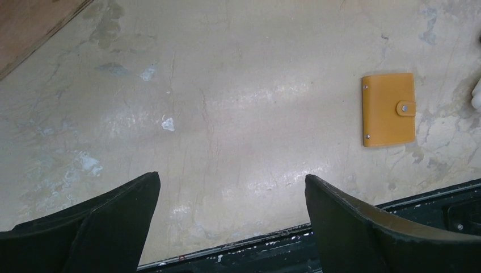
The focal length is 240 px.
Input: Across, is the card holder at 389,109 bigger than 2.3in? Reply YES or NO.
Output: YES
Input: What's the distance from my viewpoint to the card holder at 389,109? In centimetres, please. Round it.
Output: 36
